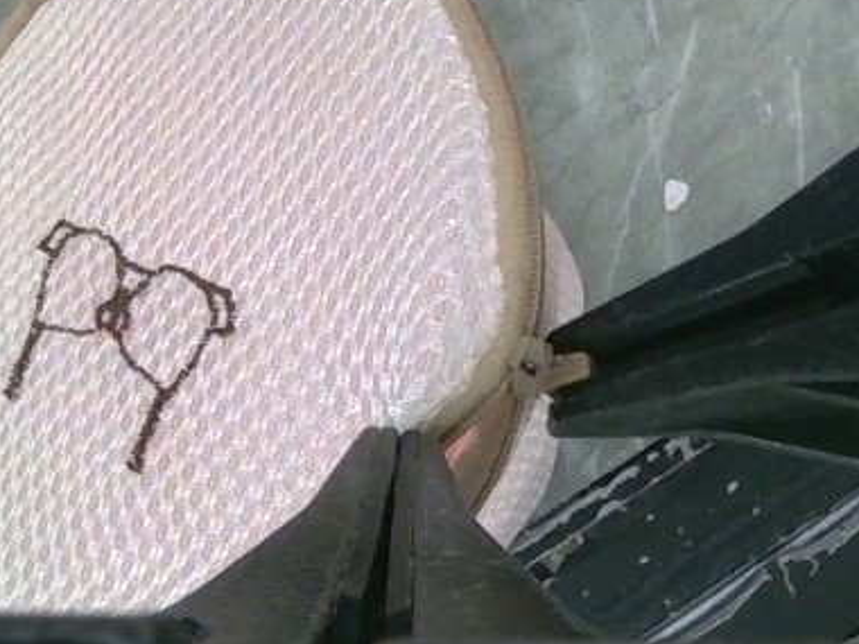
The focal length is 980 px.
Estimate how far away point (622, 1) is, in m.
0.31
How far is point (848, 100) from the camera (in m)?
0.33
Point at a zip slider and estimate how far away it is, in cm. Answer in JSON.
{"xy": [548, 371], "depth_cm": 15.3}
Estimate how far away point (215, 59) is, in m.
0.19
